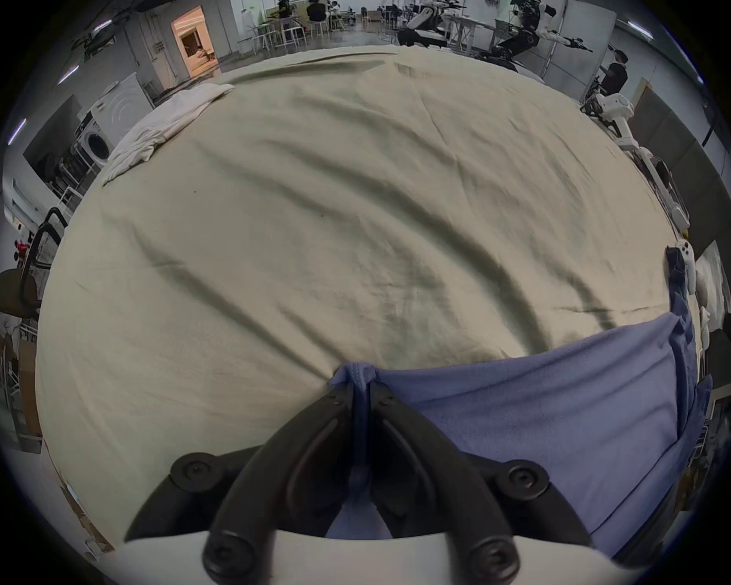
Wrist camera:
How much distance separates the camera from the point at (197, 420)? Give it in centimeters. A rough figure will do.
8
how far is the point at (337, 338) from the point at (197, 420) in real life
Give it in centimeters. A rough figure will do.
9
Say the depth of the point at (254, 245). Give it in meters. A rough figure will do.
0.11
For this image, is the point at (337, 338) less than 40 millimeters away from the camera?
No.
